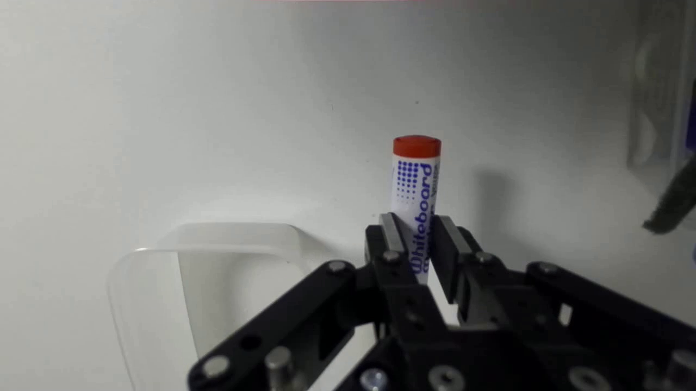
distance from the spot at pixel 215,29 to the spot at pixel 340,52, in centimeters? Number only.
6.6
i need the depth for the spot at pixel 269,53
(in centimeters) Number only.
21.3
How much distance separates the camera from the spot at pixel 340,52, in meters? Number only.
0.215
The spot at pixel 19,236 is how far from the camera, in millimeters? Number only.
252
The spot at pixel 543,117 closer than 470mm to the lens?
Yes
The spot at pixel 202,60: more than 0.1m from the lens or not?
Yes
